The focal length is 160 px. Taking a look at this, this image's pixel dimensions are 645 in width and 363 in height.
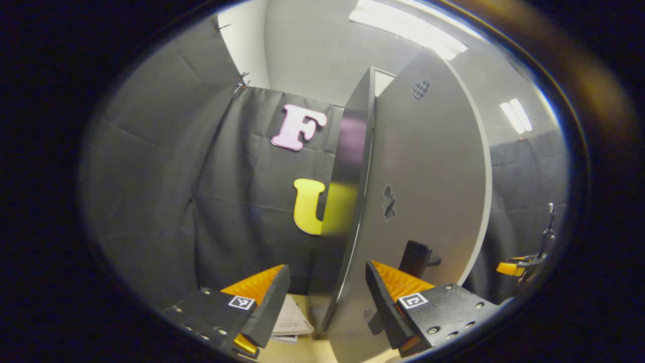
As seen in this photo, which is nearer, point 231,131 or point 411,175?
point 411,175

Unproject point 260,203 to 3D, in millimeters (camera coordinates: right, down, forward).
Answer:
(-311, 113, 754)

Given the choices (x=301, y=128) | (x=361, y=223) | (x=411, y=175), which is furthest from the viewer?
(x=301, y=128)

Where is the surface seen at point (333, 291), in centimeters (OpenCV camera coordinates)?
(2.6, 31.1, 32.3)

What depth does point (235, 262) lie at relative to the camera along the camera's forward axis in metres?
0.65

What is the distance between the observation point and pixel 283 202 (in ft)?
2.62

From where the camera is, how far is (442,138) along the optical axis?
0.568 feet

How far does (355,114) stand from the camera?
19.03 inches

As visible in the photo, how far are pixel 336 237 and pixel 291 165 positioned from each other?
558 millimetres

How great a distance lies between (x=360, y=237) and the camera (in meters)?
0.34

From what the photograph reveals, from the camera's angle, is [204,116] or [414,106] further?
[204,116]

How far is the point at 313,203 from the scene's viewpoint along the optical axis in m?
0.83

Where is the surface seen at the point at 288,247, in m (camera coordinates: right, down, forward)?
(-0.180, 0.375, 0.761)

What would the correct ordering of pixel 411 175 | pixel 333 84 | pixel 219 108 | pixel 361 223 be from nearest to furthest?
pixel 411 175, pixel 361 223, pixel 219 108, pixel 333 84

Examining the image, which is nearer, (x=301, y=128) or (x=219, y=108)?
(x=219, y=108)

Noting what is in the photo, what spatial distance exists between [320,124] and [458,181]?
0.95 metres

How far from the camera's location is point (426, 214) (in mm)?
185

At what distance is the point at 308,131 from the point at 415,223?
0.88 m

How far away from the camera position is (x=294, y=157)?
0.87 m

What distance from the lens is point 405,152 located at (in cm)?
25.9

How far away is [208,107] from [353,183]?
80.9cm

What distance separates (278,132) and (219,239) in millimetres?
738

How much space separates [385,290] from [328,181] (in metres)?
0.84
